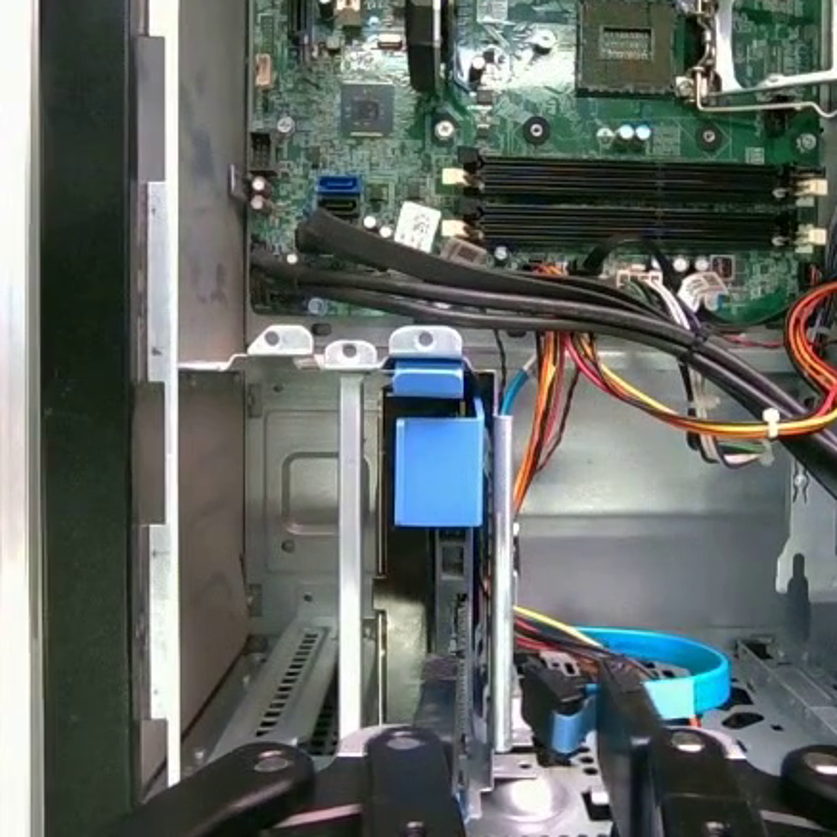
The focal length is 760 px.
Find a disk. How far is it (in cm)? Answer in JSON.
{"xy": [445, 611], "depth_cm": 18.9}
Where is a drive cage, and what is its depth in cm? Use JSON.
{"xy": [351, 531], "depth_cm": 18.5}
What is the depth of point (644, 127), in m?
0.322
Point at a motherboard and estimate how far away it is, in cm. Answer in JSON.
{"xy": [602, 90], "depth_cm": 32.3}
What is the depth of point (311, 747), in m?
0.224
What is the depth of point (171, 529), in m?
0.171
